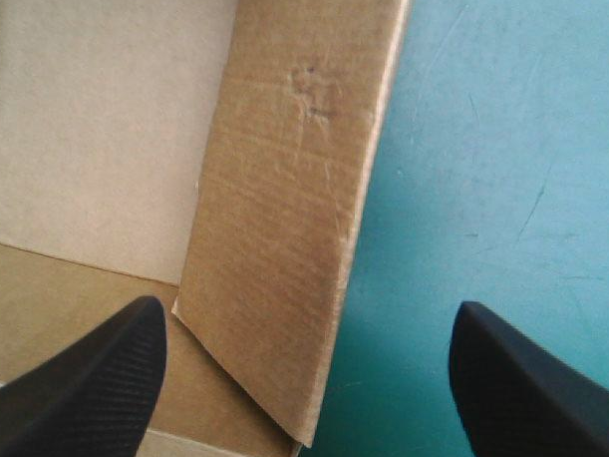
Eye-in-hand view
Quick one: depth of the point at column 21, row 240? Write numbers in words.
twenty-seven centimetres

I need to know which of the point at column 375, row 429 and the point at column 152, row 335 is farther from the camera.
the point at column 375, row 429

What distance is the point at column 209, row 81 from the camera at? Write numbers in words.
twenty-four centimetres

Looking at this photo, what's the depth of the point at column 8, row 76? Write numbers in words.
twenty-five centimetres

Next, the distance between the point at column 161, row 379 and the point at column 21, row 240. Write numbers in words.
nineteen centimetres

